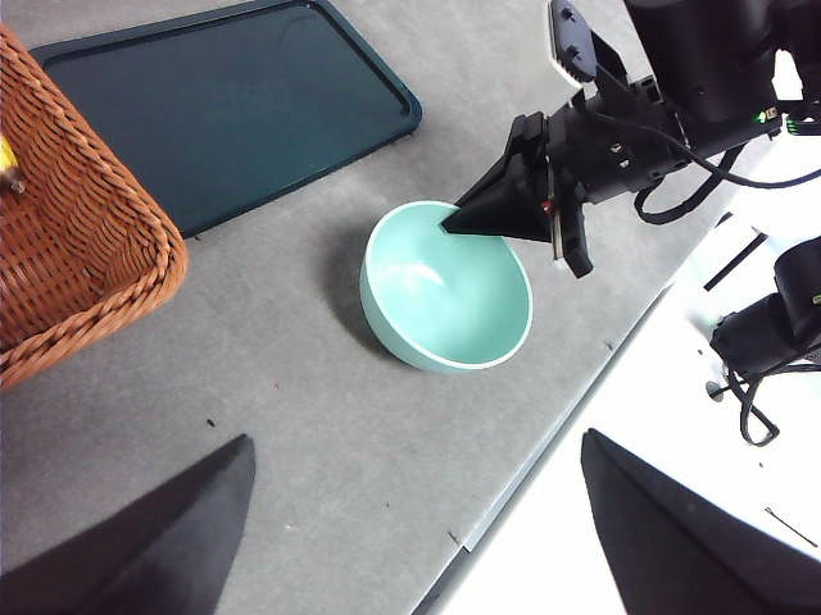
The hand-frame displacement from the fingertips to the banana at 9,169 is 212 mm left, 33 mm up and 200 mm forward.
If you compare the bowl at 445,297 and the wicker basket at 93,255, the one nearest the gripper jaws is the wicker basket.
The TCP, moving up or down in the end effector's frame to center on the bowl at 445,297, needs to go 75 mm down.
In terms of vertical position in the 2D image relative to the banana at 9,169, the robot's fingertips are further down.
